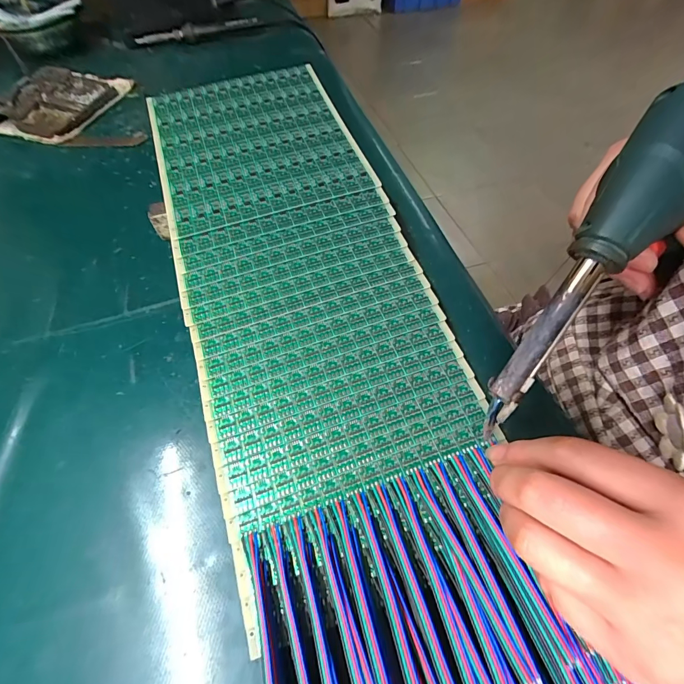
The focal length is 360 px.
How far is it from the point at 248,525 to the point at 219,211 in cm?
21.9

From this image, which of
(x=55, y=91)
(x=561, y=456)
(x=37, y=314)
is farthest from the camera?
(x=55, y=91)

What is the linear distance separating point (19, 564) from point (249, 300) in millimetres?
196

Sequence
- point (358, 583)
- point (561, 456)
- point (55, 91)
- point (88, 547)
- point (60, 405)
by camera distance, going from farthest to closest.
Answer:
1. point (55, 91)
2. point (60, 405)
3. point (88, 547)
4. point (358, 583)
5. point (561, 456)

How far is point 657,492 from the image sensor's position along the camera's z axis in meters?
0.134

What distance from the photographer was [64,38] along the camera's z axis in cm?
54.0

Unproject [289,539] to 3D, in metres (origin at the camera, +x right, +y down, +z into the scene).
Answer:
(-0.028, 0.105, 0.194)

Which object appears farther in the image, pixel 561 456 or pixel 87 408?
pixel 87 408

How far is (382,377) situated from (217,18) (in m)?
0.649

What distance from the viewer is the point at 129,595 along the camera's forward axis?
0.631 ft

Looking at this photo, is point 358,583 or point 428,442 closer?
point 358,583

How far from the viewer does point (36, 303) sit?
0.303 m

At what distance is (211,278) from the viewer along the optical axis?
0.255 metres

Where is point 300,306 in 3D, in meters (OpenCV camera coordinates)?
(-0.028, -0.024, 0.247)

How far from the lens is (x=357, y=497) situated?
201 millimetres

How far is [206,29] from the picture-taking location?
55.6cm

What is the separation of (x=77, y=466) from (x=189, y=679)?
0.448 ft

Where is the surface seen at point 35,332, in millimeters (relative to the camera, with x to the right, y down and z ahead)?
(-241, -7, 286)

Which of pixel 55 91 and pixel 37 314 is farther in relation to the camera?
pixel 55 91

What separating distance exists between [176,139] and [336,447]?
12.04 inches

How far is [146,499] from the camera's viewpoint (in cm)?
21.6

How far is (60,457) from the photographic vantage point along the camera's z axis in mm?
231

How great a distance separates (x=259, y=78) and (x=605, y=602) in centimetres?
46.3
